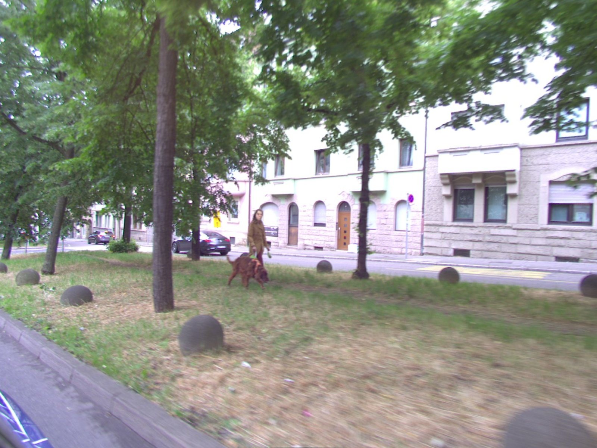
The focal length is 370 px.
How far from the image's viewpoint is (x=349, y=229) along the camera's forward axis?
22.0m

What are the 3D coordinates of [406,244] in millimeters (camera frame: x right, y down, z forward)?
(5577, 1006, 19020)

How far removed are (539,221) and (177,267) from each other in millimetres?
14227

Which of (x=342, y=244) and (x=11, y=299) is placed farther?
(x=342, y=244)

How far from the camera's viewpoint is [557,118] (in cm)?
701

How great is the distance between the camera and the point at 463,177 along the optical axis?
17060 mm

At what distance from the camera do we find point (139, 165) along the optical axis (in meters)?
7.77

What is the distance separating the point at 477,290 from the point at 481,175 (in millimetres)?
10659

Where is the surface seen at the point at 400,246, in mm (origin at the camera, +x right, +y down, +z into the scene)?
(5297, 1132, 19260)

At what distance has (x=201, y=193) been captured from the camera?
721 cm

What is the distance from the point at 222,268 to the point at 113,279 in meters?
3.03

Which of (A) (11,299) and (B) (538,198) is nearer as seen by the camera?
(A) (11,299)

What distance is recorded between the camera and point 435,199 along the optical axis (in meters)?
18.0

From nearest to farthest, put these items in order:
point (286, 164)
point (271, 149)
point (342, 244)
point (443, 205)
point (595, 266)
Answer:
point (271, 149)
point (595, 266)
point (443, 205)
point (342, 244)
point (286, 164)

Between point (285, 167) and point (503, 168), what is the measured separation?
18.1 m

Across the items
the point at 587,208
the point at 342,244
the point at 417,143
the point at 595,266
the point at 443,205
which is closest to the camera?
the point at 417,143

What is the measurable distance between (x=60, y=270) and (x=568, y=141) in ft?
62.4

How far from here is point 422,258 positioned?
1754cm

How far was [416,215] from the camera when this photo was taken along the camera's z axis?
18699 mm

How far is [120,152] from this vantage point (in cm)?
728

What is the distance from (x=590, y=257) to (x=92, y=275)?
17.2 meters

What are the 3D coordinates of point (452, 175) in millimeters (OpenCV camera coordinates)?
(7265, -2227, 17359)

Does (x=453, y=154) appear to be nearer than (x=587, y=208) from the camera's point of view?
No
